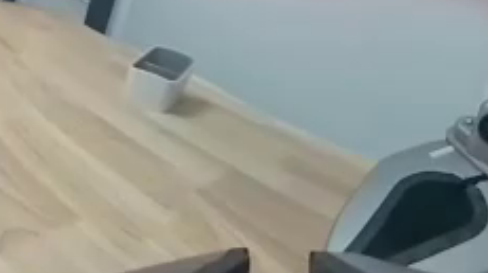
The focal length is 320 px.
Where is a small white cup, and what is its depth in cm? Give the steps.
Pixel: (161, 79)
Endpoints: (131, 69), (184, 89)
Span in pixels = sqrt((184 - 131)**2 + (89 - 69)**2) = 57 px
Physical span ~ 10.0 cm
Depth = focal length * physical span / span in pixels = 320 * 10.0 / 57 = 56.1 cm
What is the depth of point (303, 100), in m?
1.18
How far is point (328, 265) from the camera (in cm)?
9.8
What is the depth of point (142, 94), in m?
0.53
